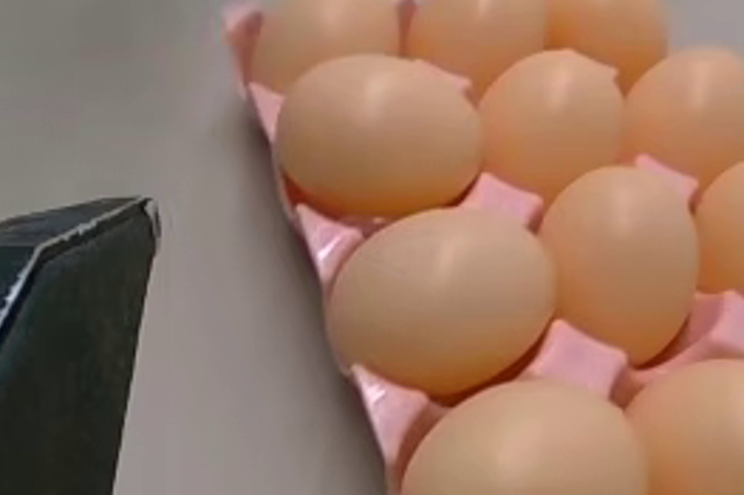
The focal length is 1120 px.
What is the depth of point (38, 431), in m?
0.07
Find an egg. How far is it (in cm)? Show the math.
Position in the image: (527, 485)
Endpoints: (400, 492), (643, 492)
Size in the image = 643 - 400 = 243 px
Actual size ~ 4.5 cm
Depth = focal length * actual size / size in the image = 1120 * 4.5 / 243 = 20.7 cm
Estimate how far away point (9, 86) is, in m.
0.31
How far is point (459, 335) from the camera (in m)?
0.23
